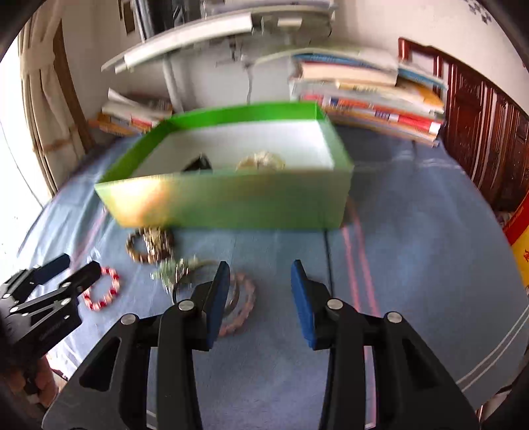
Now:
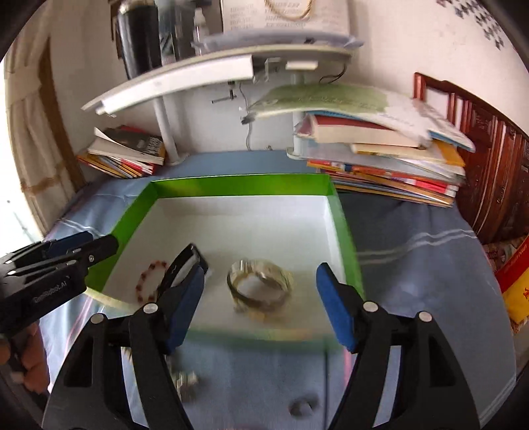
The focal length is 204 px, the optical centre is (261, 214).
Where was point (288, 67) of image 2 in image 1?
[279, 23]
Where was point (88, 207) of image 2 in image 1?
[98, 162]
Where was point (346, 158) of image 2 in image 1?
[332, 92]
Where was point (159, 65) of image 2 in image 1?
[172, 27]
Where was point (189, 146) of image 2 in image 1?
[194, 106]
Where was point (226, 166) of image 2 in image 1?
hidden
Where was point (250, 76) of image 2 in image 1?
[250, 28]
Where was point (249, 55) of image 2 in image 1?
[248, 12]
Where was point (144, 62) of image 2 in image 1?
[160, 26]
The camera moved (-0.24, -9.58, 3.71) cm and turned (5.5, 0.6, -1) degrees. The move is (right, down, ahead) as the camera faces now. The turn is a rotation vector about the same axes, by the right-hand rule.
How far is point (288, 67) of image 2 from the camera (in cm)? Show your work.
Same point in image 1: (279, 23)
Lens distortion: too large to triangulate
Depth ≈ 20.4 cm
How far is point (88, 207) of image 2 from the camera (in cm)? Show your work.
Same point in image 1: (98, 162)
Lens distortion: too large to triangulate
Depth ≈ 40.1 cm
